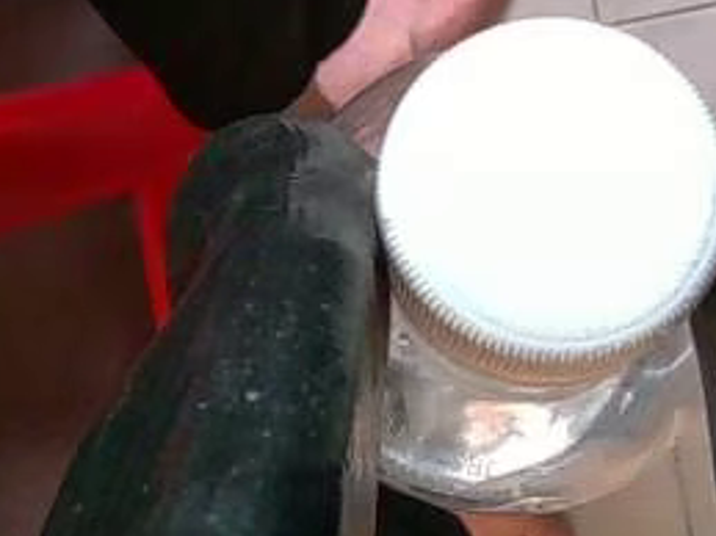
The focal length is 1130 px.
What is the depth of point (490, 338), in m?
0.08
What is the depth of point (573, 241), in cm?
8.4
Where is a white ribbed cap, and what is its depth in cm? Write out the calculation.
Location: (554, 169)
Opposite edges: (529, 23), (580, 379)
Span in pixels = sqrt((580 - 529)**2 + (379 - 23)**2) = 360 px
True span ~ 2.8 cm
Depth = focal length * true span / span in pixels = 1130 * 2.8 / 360 = 8.8 cm
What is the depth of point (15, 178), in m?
0.49
